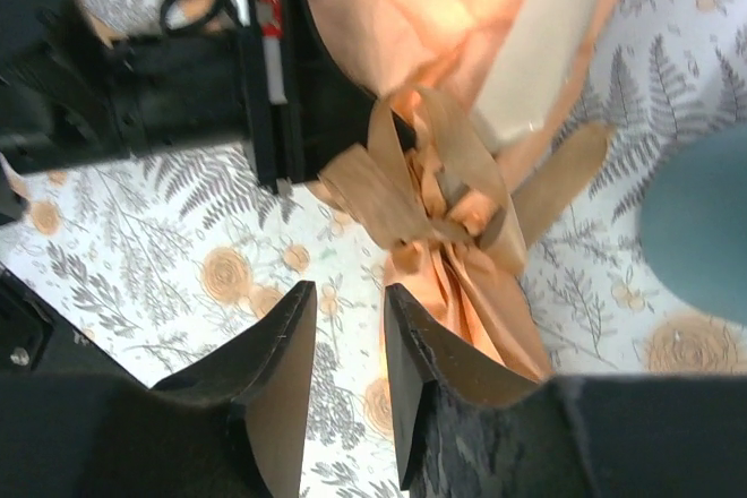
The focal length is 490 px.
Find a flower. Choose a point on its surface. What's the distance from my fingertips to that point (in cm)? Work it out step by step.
Where the fingertips would meet: at (349, 292), depth ≈ 14.9 cm
Flower: at (225, 274), depth ≈ 35.0 cm
Ahead = object depth - fingertip depth = 35.0 - 14.9 = 20.1 cm
Right of the fingertips ≈ -9.0 cm
Down from the fingertips ≈ 1.2 cm
Total distance = √(ahead² + right² + down²) = √(20.1² + (-9.0)² + 1.2²) = 22.1 cm
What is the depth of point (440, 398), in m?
0.063
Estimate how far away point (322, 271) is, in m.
0.327
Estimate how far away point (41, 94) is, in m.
0.161
